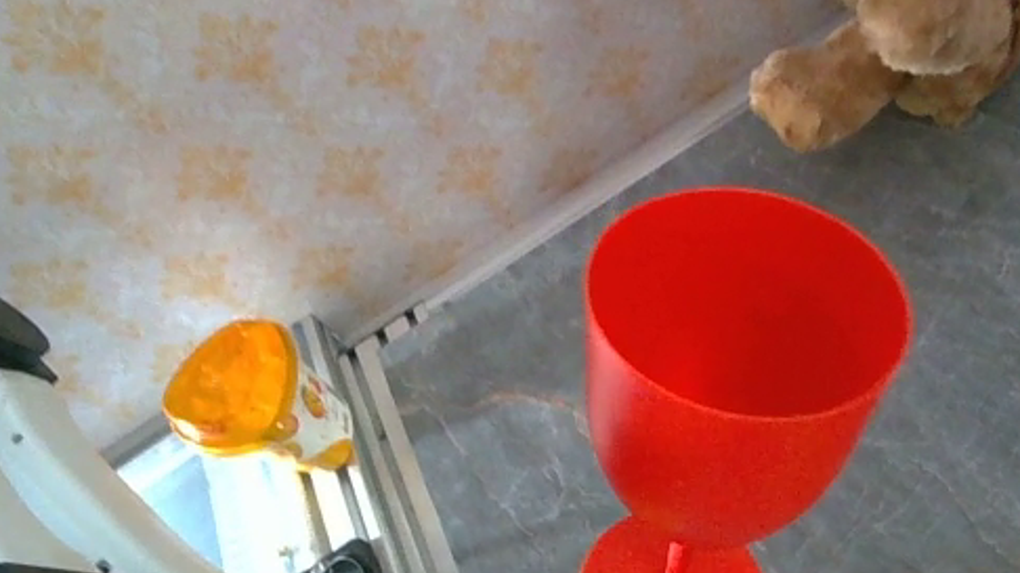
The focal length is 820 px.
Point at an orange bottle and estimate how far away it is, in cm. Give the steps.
Position in the image: (242, 395)
Edge pixels: (173, 377), (343, 402)
Apparent size = √((343 − 173)² + (402 − 377)²) = 172 px
True size ≈ 11.6 cm
Depth = focal length × true size / apparent size = 820 × 11.6 / 172 = 55.3 cm
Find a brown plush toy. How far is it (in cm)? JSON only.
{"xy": [949, 7], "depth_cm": 41.4}
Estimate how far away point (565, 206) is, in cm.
68.7
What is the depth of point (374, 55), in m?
0.552
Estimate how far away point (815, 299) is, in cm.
23.6
